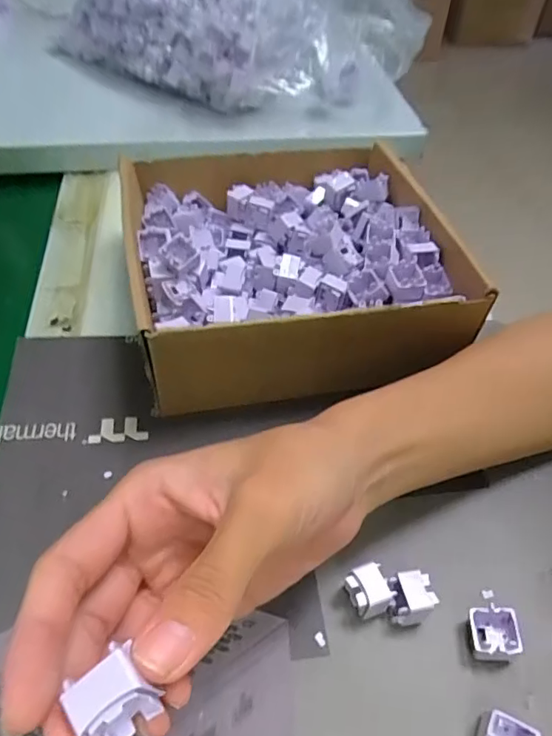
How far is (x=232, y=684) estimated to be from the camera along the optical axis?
22.1cm

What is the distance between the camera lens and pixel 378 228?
0.378 meters

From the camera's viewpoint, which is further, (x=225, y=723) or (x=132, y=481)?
(x=225, y=723)

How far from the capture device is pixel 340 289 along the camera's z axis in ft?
1.165

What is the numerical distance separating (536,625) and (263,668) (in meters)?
0.134

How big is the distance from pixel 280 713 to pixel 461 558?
121 mm

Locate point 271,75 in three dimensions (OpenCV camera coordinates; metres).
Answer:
(-0.005, -0.271, 0.529)

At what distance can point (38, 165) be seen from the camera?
51.1 cm

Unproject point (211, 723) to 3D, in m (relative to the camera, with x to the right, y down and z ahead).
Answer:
(-0.027, 0.151, 0.210)

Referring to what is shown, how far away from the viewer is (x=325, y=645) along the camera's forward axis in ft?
0.767

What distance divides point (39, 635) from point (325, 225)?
318 mm

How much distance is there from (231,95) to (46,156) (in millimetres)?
183

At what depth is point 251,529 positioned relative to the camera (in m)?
0.158

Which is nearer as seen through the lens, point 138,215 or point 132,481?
point 132,481

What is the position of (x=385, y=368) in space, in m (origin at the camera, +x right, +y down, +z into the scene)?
(0.068, 0.001, 0.334)

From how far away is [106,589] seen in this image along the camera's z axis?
17.4 centimetres

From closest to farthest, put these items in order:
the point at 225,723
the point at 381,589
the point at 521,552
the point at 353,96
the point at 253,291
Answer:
the point at 225,723, the point at 381,589, the point at 521,552, the point at 253,291, the point at 353,96

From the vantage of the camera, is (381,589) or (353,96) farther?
(353,96)

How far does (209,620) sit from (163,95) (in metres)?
0.573

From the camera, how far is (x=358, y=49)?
1.844 ft

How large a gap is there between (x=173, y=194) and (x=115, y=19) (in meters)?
0.273

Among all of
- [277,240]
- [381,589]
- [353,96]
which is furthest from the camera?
[353,96]

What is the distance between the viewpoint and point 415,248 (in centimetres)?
35.8
